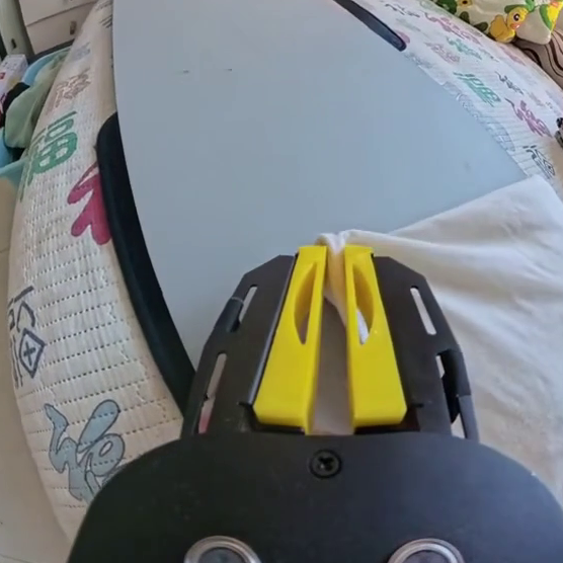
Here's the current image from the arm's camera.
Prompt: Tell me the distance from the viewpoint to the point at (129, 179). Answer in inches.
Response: 10.2 inches

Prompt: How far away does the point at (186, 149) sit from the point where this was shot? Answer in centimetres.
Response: 27.6 centimetres

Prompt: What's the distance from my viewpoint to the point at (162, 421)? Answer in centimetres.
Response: 19.9 centimetres

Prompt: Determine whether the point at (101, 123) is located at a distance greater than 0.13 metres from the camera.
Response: yes

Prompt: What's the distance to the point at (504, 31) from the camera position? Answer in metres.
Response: 0.695 metres

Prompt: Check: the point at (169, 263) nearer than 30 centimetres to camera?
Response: yes

